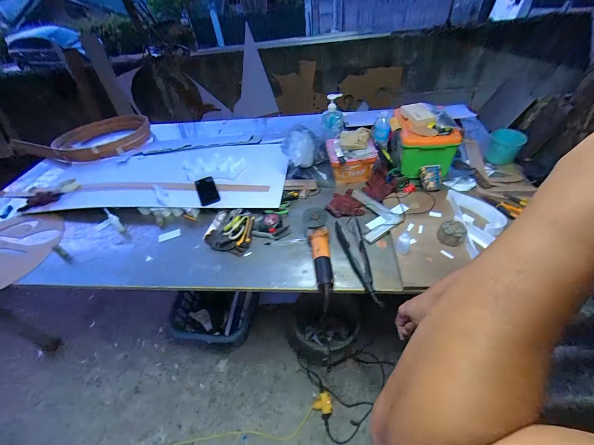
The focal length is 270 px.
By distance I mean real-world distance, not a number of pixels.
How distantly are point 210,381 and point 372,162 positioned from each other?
127.0 centimetres

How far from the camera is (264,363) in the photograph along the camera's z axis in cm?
137.0

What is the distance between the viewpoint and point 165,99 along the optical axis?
7.313 ft

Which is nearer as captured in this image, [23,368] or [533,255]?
[533,255]

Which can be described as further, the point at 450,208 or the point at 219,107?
the point at 219,107

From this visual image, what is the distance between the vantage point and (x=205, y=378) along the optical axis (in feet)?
4.398

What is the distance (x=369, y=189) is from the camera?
3.537 ft

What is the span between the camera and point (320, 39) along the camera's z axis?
1.985 metres

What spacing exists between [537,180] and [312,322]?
1.509 m

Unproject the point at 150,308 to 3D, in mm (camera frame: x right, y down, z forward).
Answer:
(-885, 523, 1655)

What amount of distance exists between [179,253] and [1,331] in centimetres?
126.1

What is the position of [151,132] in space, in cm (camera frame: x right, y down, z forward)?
(-88.1, -54.5, 165.1)

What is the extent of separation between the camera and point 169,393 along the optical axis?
1318 mm

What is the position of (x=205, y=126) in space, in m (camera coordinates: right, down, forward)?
(-0.581, -0.609, 1.730)

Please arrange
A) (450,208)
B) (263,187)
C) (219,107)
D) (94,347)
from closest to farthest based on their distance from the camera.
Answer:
(450,208) → (263,187) → (94,347) → (219,107)

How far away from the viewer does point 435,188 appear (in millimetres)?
1046

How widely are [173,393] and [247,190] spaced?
1.053 m

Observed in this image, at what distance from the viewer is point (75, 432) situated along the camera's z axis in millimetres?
1289

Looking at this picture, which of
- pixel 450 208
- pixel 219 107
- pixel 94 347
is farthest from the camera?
pixel 219 107

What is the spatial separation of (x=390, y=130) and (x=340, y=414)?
124.5cm

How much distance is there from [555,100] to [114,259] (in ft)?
8.221

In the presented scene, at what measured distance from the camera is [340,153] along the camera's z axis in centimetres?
107.4

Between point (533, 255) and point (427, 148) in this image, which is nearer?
point (533, 255)
